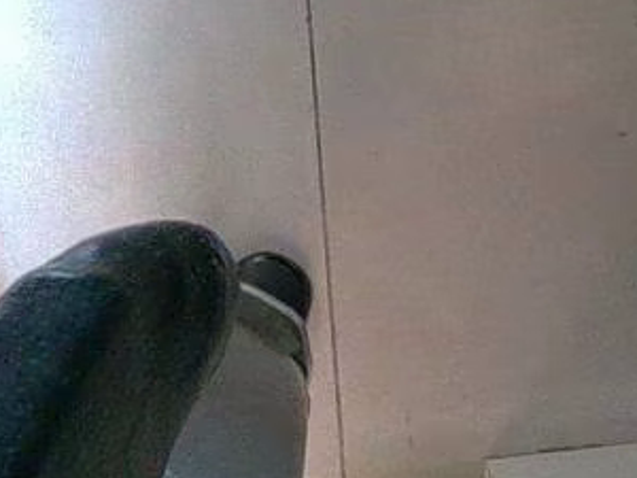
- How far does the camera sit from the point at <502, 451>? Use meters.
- Close to 0.642 m.
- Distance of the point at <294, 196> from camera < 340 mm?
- Nope.
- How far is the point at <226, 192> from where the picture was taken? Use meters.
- About 0.621 m.
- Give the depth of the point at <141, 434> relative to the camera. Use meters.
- Roughly 0.080 m.
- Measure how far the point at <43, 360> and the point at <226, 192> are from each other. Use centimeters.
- Roughly 55.7 cm in a straight line.
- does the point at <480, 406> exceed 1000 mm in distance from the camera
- Nope.
